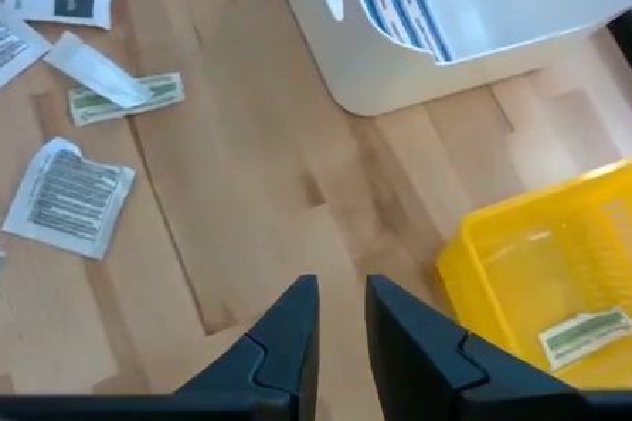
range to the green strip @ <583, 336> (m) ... 0.272
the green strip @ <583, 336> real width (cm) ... 2.3
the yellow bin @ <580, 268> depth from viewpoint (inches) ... 11.4
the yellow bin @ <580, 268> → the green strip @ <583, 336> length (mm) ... 43
